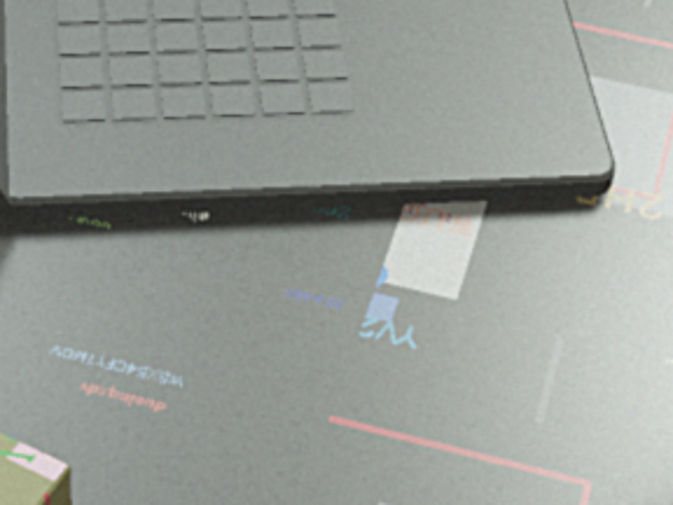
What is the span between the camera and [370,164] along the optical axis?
0.833 m

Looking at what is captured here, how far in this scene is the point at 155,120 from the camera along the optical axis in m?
0.842

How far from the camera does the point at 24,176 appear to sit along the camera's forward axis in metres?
0.816

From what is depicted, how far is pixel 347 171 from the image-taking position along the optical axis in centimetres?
82.9

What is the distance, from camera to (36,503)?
531 millimetres

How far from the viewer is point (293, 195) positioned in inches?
32.38

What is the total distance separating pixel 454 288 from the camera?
80.8cm

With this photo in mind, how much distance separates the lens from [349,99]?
855 millimetres
